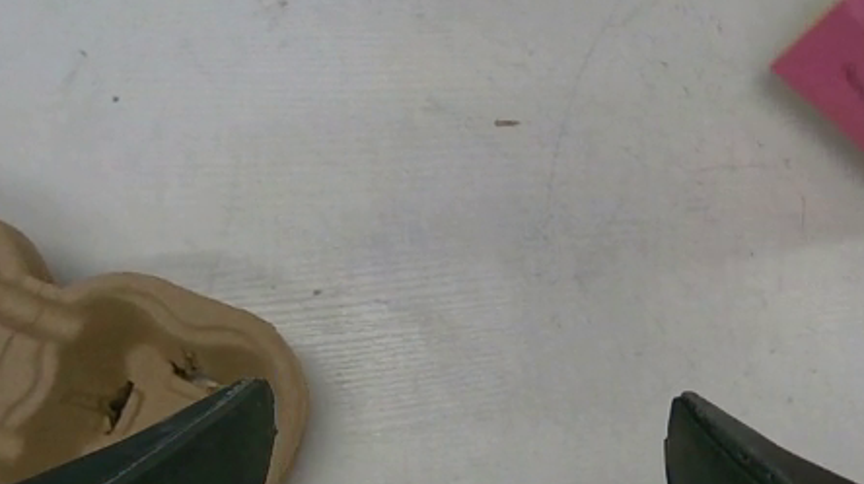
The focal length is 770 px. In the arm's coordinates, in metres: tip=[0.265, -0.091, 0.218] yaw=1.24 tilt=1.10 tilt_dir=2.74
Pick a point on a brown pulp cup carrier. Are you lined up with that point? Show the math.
Brown pulp cup carrier: at (10, 374)
Spot straight below the gripper: (423, 443)
Offset right in the image ≈ -0.150 m
Offset up in the image ≈ 0.019 m
Image right, in the arm's axes = (cos(yaw), sin(yaw)) = (cos(1.24), sin(1.24)) = (0.325, 0.946)
Image up, in the arm's axes = (-sin(yaw), cos(yaw)) = (-0.946, 0.325)
Move = offset right × image right + offset up × image up = -0.150 × (0.325, 0.946) + 0.019 × (-0.946, 0.325) = (-0.067, -0.136) m
New position = tip + move = (0.265, -0.091) + (-0.067, -0.136) = (0.198, -0.227) m
Length of the move = √((-0.067)² + (-0.136)²) = 0.152 m
Lined up (within 0.02 m)? 0.152 ≥ 0.02, so no
